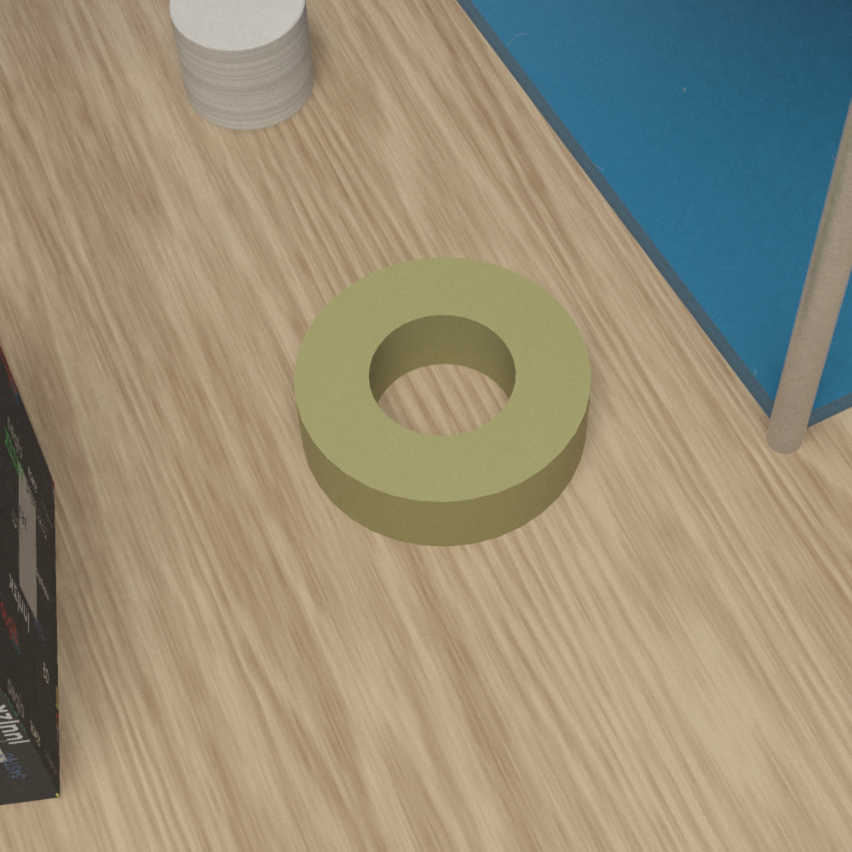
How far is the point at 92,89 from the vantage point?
1.505 ft

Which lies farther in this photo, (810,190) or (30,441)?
(810,190)

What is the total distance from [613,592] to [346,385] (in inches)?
2.86

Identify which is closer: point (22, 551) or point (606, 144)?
point (22, 551)

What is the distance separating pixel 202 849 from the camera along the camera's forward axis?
1.136ft

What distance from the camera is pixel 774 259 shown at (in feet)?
1.357

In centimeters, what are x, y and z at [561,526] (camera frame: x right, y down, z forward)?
(3.0, 2.2, 38.4)

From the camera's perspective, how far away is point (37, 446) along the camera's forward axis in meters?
0.376

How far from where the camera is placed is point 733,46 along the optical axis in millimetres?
452

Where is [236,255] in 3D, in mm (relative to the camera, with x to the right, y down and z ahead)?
(-46, -41, 427)

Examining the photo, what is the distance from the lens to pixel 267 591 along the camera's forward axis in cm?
37.7

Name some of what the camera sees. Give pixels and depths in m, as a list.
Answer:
- cylinder [244,60]: 0.428 m

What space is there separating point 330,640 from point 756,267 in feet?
0.440

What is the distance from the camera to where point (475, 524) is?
37.5 cm

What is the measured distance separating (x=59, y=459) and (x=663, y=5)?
197mm

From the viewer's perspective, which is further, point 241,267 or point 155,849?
point 241,267

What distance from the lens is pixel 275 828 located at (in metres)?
0.348
